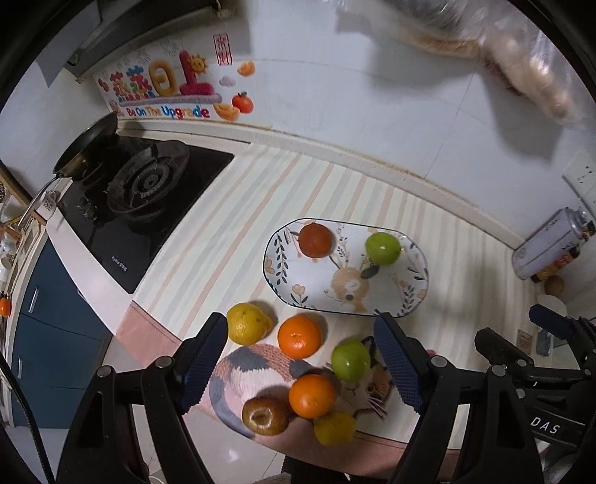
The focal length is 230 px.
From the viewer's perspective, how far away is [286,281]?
36.4cm

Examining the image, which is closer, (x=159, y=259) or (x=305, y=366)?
(x=305, y=366)

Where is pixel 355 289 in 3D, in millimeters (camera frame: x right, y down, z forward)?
(90, 59, 359)

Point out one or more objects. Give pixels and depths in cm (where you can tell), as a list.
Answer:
- brown fruit (265, 415): 23.6 cm
- brown-red fruit (315, 240): 34.5 cm
- pan (88, 143)
- patterned oval plate (410, 294): 34.6 cm
- yellow fruit (246, 323): 28.8 cm
- gas stove (145, 186): 46.0 cm

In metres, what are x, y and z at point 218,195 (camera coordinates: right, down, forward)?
(-0.173, -0.124, 0.459)

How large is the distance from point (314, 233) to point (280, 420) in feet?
0.895

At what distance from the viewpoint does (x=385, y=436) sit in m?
0.255

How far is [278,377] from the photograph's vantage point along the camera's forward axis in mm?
307

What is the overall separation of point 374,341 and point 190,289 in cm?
32.3

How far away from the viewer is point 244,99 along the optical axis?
0.430m

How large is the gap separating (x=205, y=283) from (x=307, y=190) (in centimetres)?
27.1

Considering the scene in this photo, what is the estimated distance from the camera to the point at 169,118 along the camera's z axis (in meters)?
0.568

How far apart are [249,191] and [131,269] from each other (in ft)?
0.993

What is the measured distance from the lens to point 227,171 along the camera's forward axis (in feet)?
1.605

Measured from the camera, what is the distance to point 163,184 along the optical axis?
446 mm

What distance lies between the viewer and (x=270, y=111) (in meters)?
0.441

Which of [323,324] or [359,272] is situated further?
[359,272]

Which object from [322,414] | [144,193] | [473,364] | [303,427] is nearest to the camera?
[322,414]
